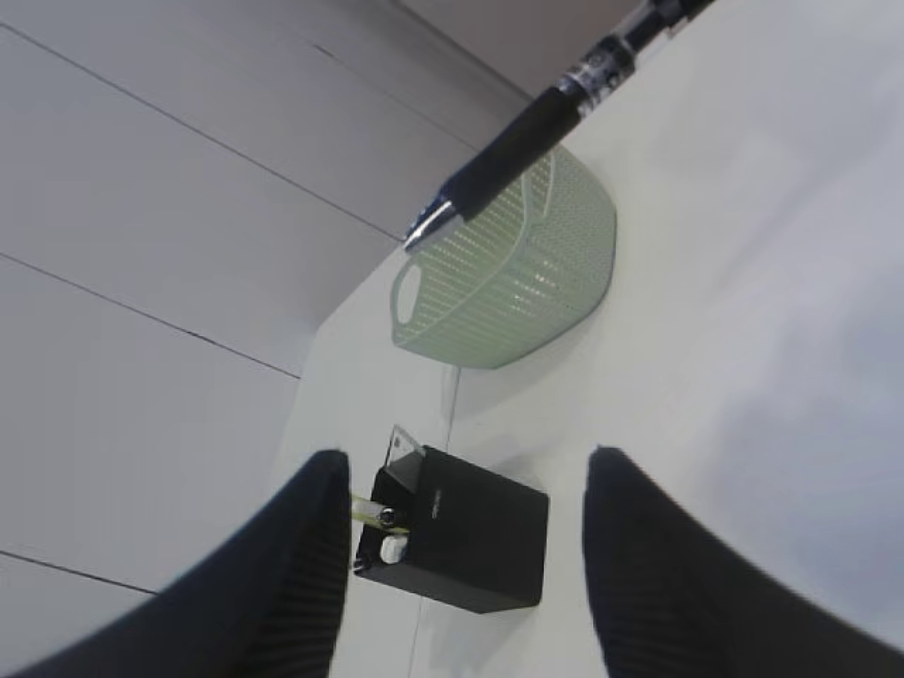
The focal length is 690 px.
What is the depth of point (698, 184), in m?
0.486
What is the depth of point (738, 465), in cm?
35.5
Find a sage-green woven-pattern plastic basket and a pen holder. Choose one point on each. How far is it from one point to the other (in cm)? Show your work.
Sage-green woven-pattern plastic basket: pixel (523, 271), depth ≈ 48.7 cm
Pen holder: pixel (475, 551), depth ≈ 43.2 cm
Gap across the image ≈ 18.1 cm
Depth gap = 48.7 − 43.2 = 5.5 cm
Straight-line distance = √(gap across the image² + depth gap²) = √(18.1² + 5.5²) = 18.9 cm
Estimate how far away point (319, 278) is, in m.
1.335
